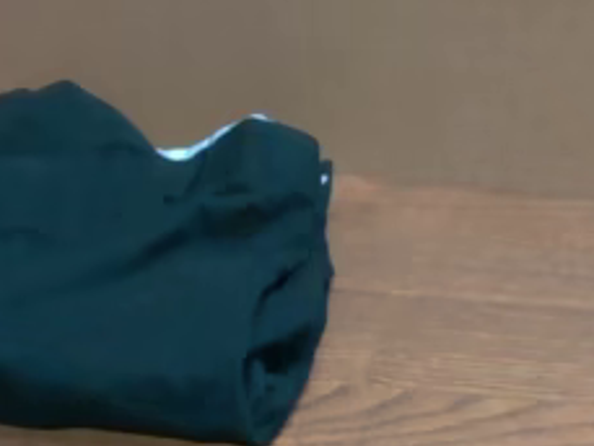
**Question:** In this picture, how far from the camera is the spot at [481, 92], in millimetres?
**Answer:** ~580 mm

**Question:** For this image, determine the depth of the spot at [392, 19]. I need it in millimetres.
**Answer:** ~567 mm

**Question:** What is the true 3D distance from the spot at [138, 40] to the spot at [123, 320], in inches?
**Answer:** ~11.2 in

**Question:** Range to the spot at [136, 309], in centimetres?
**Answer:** ~38.6 cm

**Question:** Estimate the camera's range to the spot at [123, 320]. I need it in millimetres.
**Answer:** ~380 mm

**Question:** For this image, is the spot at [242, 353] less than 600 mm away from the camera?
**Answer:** yes

